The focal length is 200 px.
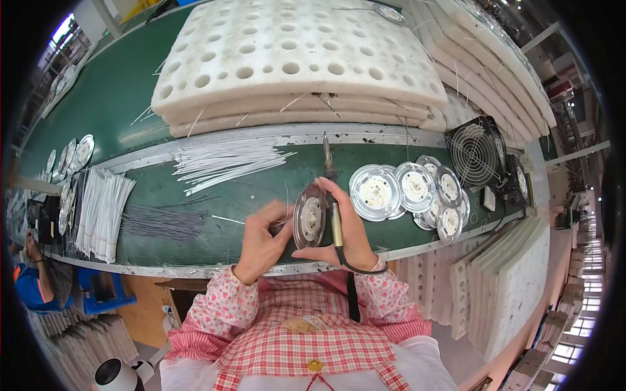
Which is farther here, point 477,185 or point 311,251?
point 477,185

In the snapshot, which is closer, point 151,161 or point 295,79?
point 295,79

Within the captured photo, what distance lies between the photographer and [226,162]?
0.343 meters

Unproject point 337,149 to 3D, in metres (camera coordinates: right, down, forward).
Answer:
(0.049, -0.106, 0.377)

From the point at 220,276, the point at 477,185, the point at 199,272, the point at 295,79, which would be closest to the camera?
the point at 295,79

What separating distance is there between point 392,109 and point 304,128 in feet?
0.598

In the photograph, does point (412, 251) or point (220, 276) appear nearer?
point (220, 276)

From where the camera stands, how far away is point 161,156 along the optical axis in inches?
12.63

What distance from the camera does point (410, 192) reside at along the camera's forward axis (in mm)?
375

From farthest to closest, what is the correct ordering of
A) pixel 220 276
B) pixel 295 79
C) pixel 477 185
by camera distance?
pixel 477 185 > pixel 220 276 > pixel 295 79

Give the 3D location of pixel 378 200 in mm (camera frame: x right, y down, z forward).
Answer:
(126, -8, 367)

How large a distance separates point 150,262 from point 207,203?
185 mm

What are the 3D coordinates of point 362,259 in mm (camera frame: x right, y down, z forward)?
(73, 81, 282)

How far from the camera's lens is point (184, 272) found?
11.96 inches

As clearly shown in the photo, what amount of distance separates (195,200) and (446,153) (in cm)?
58.5

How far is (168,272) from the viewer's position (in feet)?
0.975

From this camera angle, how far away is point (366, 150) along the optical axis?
0.386m

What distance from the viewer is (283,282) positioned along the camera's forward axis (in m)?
0.433

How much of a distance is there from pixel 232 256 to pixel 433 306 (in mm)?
939

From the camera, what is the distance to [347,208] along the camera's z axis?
10.70 inches

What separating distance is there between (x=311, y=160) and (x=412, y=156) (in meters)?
0.230

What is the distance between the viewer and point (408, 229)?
1.256 feet

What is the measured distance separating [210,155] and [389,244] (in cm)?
38.6
